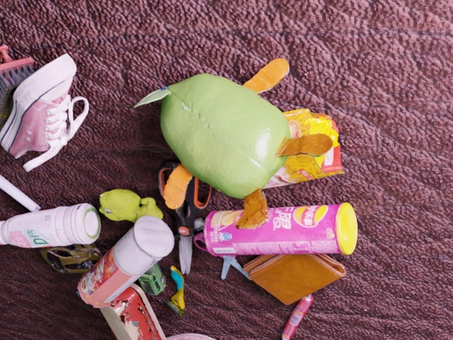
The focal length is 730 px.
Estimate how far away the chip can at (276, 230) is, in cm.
104.9
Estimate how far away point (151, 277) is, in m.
1.26
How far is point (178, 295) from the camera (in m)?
1.27
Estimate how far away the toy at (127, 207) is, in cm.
116.5
